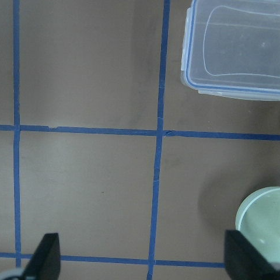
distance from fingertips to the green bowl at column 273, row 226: 42.2cm
